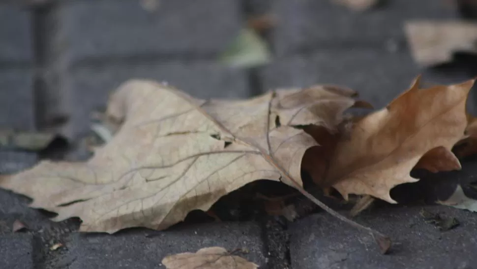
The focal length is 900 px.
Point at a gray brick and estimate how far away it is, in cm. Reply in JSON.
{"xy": [160, 245], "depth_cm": 42.6}
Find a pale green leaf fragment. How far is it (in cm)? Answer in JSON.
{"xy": [247, 50], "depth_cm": 63.9}
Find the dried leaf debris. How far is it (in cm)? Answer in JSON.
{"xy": [401, 140], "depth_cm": 43.5}
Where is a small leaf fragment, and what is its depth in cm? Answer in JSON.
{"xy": [208, 260], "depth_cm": 40.7}
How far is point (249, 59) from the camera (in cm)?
62.8
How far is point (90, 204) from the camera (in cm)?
43.9
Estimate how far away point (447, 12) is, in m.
0.648
